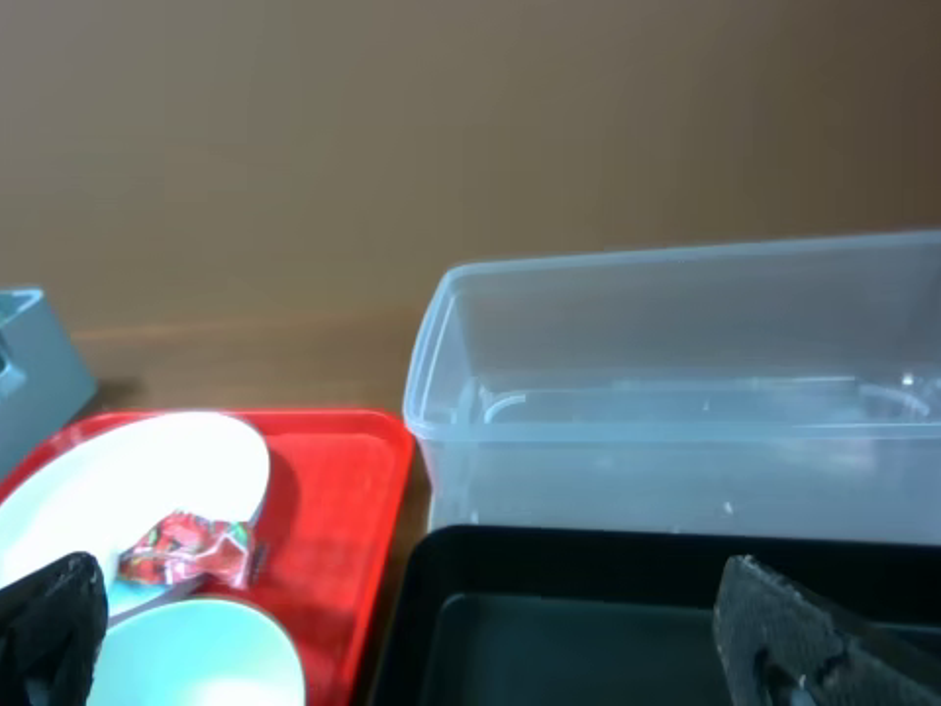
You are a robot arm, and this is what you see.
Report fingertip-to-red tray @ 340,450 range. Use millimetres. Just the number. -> 355
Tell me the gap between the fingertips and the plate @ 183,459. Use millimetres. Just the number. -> 397
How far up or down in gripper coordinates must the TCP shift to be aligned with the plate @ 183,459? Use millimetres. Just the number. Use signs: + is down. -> 188
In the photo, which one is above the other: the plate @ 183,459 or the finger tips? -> the plate @ 183,459
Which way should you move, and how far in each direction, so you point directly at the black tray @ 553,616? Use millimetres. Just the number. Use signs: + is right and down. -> [69, 174]
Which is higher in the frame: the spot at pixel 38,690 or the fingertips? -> the fingertips
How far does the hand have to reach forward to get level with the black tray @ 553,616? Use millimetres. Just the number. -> 156
